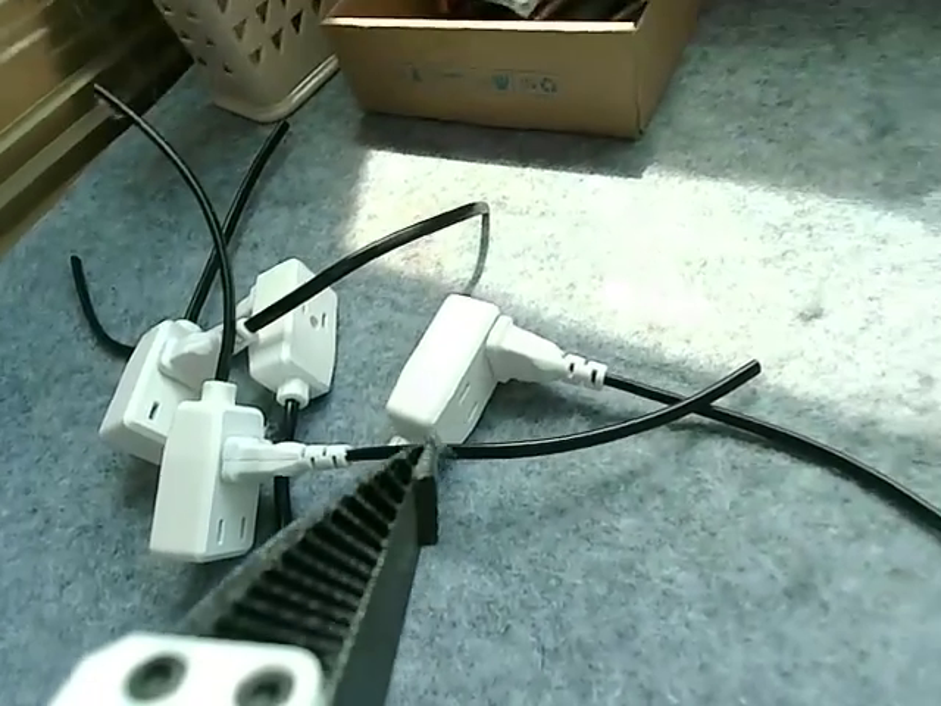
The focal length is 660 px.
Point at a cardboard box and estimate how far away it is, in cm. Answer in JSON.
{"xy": [500, 61], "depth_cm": 27.7}
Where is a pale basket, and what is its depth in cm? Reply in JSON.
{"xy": [241, 52], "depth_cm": 33.1}
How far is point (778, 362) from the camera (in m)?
0.21
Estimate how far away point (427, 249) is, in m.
0.28
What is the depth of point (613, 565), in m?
0.19
